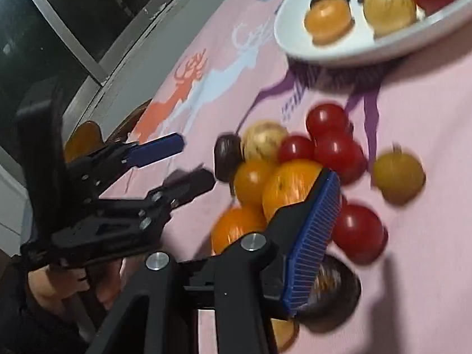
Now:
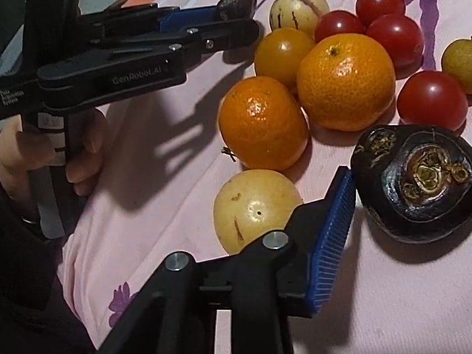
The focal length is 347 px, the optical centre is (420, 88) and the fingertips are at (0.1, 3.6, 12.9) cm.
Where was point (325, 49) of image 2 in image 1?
[276, 181]
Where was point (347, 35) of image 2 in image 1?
[296, 162]
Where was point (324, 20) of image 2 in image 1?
[283, 145]
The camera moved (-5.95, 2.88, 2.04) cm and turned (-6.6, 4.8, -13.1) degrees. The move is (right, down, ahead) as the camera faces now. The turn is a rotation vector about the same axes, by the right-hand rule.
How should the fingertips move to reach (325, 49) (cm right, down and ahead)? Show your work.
Match in image 1: (276, 181)
Lens distortion: too large to triangulate
Estimated depth ≈ 15.1 cm
Right of the camera ≈ -4.3 cm
Down from the camera ≈ -1.7 cm
Offset = (right, down, depth) - fingertips = (-4.3, -1.7, 15.1) - (0.1, 3.6, 12.9) = (-4.4, -5.3, 2.2) cm
Between the fingers? no
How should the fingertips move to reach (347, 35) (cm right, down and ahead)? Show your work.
Match in image 1: (296, 162)
Lens distortion: too large to triangulate
Estimated depth ≈ 15.6 cm
Right of the camera = (x - centre x) · depth / focal length = (347 - 420) · 15.6 / 347 = -3.3 cm
Down from the camera = (y - centre y) · depth / focal length = (35 - 88) · 15.6 / 347 = -2.4 cm
Offset = (right, down, depth) - fingertips = (-3.3, -2.4, 15.6) - (0.1, 3.6, 12.9) = (-3.4, -6.0, 2.7) cm
Between the fingers? no
